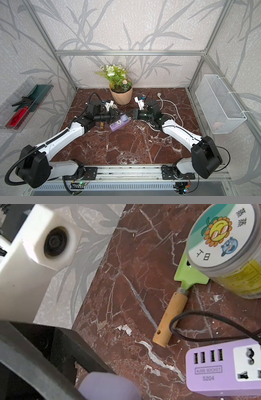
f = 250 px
[request] How far does the labelled jar seen at (245,259) lie from the point of view of this shot?
(a) 38 cm (b) 26 cm
[reply] (b) 26 cm
[request] How far off is the point at (182,354) from whoever took this picture?
(a) 8 cm (b) 38 cm (c) 17 cm
[reply] (b) 38 cm
[request] what is distance of the point at (175,256) to the camera
(a) 46 cm (b) 27 cm
[reply] (a) 46 cm
[request] I need the actual distance from the labelled jar seen at (245,259) to the purple power strip seen at (230,382), not the on-screen one.
(a) 4 cm (b) 8 cm (c) 12 cm (d) 5 cm
[reply] (c) 12 cm
[request] Which of the purple power strip seen at (230,382) and the point at (107,274) is the camera farther from?
(a) the point at (107,274) (b) the purple power strip seen at (230,382)
[reply] (a) the point at (107,274)
[request] Tell me how far into the scene the point at (115,312) sits, measured from the camera.
(a) 38 cm (b) 27 cm (c) 54 cm (d) 20 cm
[reply] (c) 54 cm
[request] Is the camera more than 30 cm away from the point at (84,234)?
(a) Yes (b) No
[reply] (a) Yes
